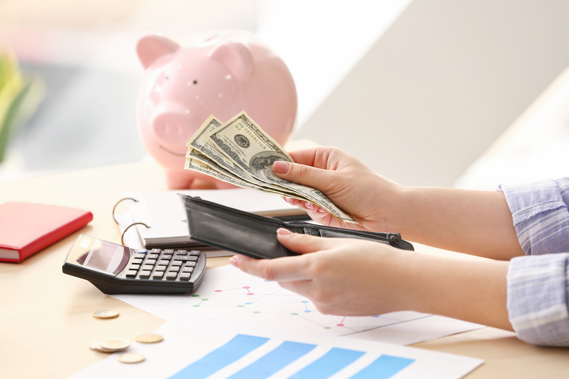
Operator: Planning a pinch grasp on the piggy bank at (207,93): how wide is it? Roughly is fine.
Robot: 165 mm
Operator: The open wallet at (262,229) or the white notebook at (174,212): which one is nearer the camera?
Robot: the open wallet
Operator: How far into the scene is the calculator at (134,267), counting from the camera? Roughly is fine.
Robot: 518 mm
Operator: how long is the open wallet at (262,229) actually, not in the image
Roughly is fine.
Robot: 155 mm
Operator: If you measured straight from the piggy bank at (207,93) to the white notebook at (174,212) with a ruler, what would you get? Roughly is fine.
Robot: 136 mm
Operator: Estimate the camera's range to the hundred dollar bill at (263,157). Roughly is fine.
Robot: 631 mm
